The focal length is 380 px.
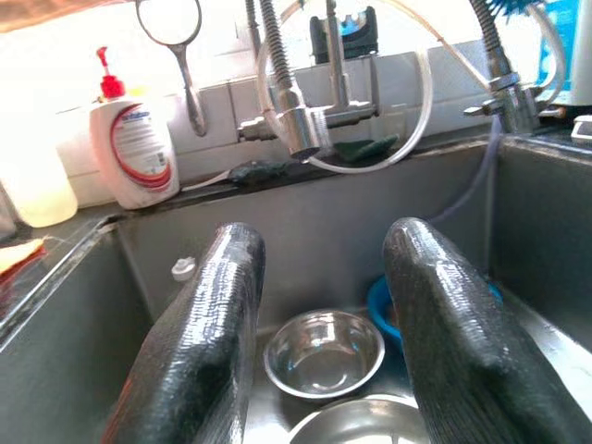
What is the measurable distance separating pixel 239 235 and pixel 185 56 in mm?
456

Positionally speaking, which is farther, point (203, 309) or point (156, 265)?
point (156, 265)

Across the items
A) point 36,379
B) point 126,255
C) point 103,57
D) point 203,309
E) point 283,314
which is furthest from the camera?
point 283,314

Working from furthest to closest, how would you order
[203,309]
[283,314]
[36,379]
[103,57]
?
[283,314], [103,57], [36,379], [203,309]

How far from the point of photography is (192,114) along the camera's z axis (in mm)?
489

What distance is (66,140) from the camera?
48.0 cm

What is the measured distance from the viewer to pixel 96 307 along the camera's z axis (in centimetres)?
37.5

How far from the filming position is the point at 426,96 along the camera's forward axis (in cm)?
49.7

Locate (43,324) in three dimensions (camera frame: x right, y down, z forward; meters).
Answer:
(-0.206, 0.085, 0.293)

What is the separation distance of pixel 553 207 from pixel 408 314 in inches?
16.49

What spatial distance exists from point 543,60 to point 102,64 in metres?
0.555

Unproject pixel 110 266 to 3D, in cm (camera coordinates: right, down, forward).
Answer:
(-21.9, 5.5, 42.5)

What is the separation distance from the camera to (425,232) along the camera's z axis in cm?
8.4

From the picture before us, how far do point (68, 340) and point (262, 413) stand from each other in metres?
0.225

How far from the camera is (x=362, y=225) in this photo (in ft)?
1.652

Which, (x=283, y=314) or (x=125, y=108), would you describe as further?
(x=283, y=314)

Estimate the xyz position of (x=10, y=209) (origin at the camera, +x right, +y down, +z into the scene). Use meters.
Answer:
(-0.361, -0.013, 0.456)

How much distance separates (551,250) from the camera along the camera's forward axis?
0.418 m

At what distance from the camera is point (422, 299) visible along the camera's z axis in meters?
0.072

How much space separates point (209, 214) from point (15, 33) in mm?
313

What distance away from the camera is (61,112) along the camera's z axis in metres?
0.473
